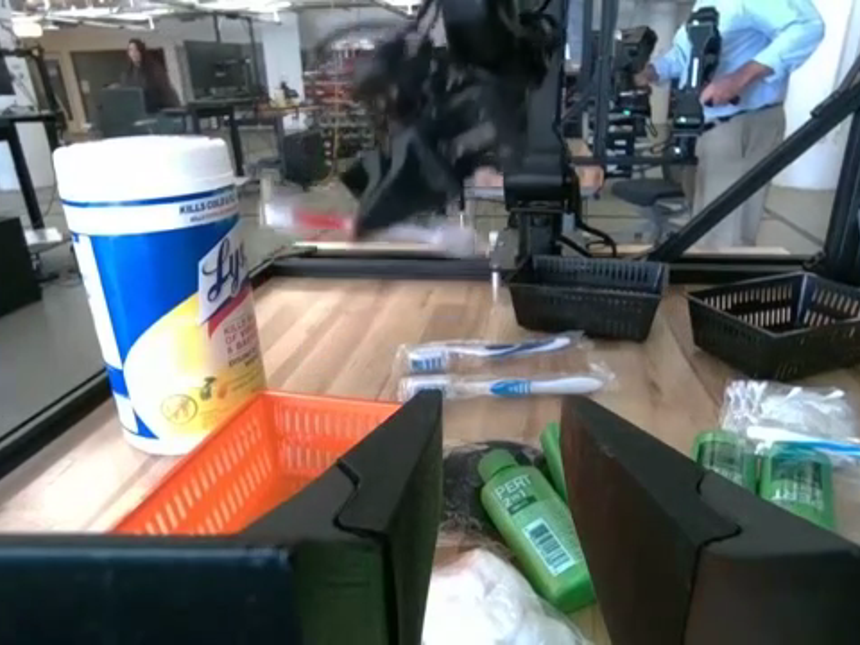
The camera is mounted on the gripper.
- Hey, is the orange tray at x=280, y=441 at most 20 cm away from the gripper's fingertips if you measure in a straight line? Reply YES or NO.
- NO
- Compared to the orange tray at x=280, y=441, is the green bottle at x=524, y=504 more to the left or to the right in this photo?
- Right
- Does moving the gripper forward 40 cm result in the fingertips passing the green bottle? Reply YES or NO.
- YES
